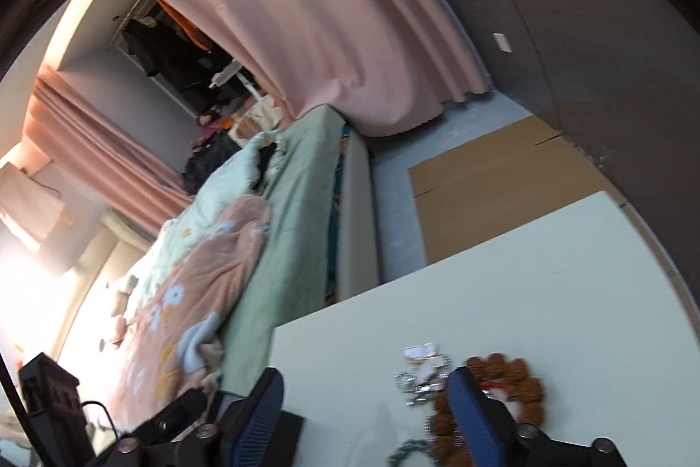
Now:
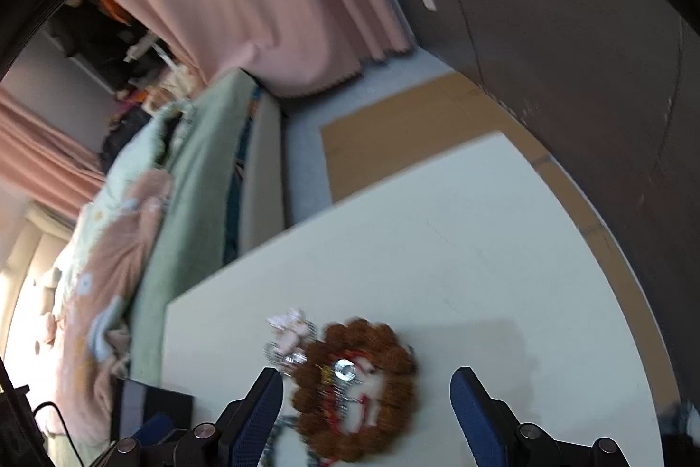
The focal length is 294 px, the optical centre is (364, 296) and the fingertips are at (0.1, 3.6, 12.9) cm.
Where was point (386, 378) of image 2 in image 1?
[522, 405]
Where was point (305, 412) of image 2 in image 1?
[442, 435]
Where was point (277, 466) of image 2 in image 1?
out of view
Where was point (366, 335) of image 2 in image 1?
[503, 367]
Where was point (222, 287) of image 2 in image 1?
[344, 315]
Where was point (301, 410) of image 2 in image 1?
[437, 434]
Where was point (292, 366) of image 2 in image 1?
[427, 394]
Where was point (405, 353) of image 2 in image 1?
[539, 384]
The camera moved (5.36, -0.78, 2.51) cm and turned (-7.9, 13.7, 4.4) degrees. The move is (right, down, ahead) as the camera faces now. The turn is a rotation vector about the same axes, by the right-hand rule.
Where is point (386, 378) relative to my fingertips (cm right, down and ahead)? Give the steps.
Same point in image 1: (522, 405)
Lens distortion: too large to triangulate
Estimated depth: about 16.3 cm
Right of the camera: about 1.3 cm
Down from the camera: about 4.7 cm
From the fingertips = (right, down, depth) - fingertips = (1.3, 4.7, 16.3) - (0.1, 3.6, 12.9) = (1.2, 1.1, 3.4) cm
Between the fingers? no
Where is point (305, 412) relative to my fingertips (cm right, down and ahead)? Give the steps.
Same point in image 1: (442, 435)
Lens distortion: too large to triangulate
Estimated depth: about 17.9 cm
Right of the camera: about -3.8 cm
Down from the camera: about 7.5 cm
From the fingertips = (right, down, depth) - fingertips = (-3.8, 7.5, 17.9) - (0.1, 3.6, 12.9) = (-3.9, 3.9, 5.0) cm
Between the fingers? no
